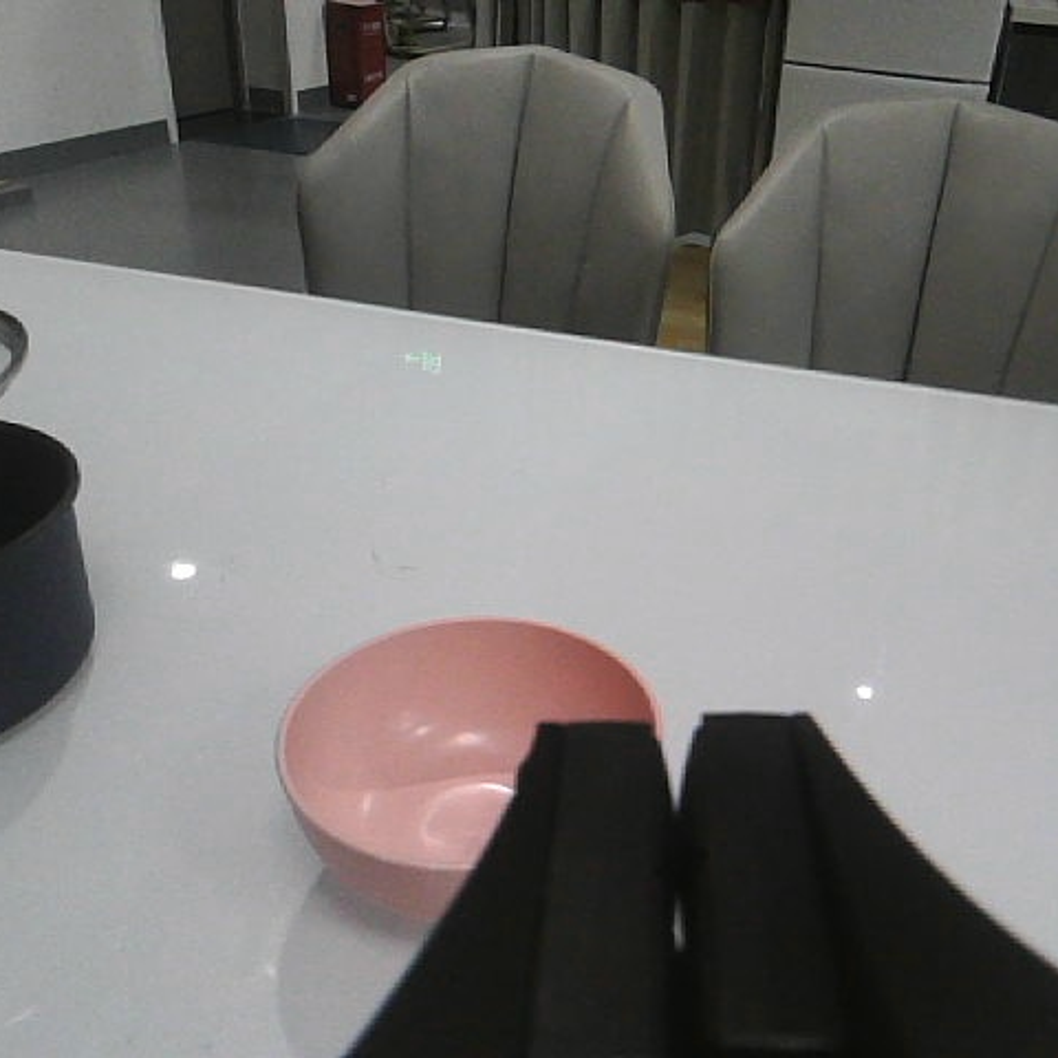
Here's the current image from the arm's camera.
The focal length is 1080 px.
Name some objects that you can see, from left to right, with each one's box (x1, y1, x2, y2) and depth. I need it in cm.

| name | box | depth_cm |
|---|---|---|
| pink bowl | [278, 617, 659, 919] | 40.8 |
| gray upholstered chair | [298, 46, 674, 344] | 141.4 |

